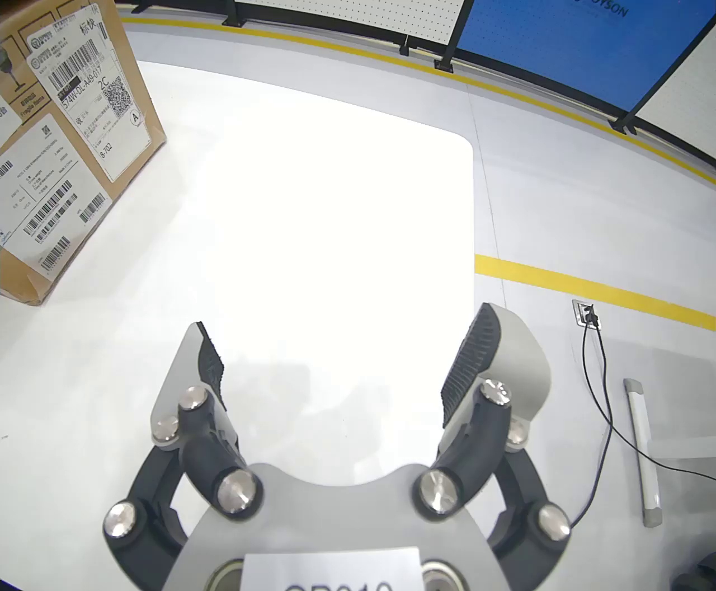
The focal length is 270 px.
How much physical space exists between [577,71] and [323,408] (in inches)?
108.34

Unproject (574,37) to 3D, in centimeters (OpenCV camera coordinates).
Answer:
(148.3, -169.4, 153.0)

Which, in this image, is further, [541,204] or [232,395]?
[541,204]

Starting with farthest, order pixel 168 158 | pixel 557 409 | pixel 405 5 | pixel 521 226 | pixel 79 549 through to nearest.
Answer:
pixel 405 5
pixel 521 226
pixel 557 409
pixel 168 158
pixel 79 549

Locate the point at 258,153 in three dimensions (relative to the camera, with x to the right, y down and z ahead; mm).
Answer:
(-112, -174, 327)

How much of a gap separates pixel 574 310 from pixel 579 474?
60.3 centimetres

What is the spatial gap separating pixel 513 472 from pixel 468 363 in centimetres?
3.2

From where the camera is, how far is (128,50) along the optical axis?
22.9 centimetres

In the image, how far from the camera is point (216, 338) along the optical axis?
23.0 cm

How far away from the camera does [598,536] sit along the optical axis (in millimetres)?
700

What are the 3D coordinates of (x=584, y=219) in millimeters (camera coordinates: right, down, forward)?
(1204, -390, 1308)

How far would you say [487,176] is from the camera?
52.93 inches

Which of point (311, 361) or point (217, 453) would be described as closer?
point (217, 453)

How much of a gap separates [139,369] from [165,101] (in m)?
0.36

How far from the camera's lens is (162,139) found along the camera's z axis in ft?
1.01

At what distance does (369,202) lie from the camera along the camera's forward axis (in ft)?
1.03

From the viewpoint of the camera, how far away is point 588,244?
48.58 inches

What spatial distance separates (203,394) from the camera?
7.8 cm

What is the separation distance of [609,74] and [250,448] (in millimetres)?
2912

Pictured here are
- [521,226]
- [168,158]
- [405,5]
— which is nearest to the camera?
[168,158]

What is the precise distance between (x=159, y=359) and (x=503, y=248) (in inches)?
49.76

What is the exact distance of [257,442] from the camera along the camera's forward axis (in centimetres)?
20.1

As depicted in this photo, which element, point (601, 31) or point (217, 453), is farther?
point (601, 31)
